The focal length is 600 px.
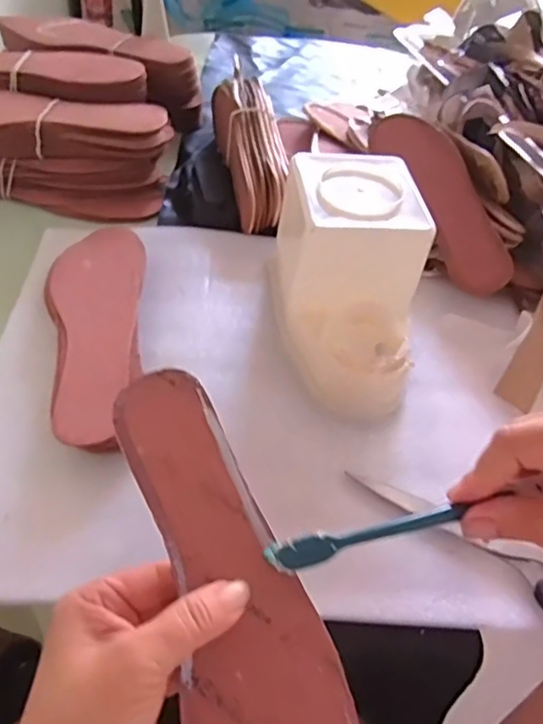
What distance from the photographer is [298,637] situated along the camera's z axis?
0.270 m

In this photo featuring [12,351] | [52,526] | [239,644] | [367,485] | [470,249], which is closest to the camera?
[239,644]

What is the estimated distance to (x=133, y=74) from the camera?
640 millimetres

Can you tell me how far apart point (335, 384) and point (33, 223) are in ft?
1.172

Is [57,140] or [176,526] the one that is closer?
[176,526]

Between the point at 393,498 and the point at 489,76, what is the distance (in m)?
0.461

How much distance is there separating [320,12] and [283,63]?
0.283 m

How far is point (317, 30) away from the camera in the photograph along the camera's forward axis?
44.39 inches

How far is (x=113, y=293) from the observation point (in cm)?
49.2

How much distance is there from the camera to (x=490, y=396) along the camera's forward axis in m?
0.476

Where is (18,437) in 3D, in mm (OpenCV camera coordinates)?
(-180, 54, 417)

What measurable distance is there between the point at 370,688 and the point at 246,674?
21.1 centimetres

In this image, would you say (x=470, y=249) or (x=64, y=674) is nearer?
(x=64, y=674)

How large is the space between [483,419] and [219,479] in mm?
253

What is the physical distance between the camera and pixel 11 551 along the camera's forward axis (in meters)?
0.355

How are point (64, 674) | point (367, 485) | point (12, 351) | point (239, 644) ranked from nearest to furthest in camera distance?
point (64, 674) → point (239, 644) → point (367, 485) → point (12, 351)

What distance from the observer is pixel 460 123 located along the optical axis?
0.632m

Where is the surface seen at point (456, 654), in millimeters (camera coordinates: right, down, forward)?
(115, 182, 377)

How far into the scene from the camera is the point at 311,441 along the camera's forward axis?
0.426 meters

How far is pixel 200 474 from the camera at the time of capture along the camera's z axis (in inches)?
11.68

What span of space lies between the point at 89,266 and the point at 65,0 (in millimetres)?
861

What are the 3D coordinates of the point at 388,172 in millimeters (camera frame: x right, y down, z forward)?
(93, -152, 485)

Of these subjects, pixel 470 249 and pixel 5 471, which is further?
pixel 470 249
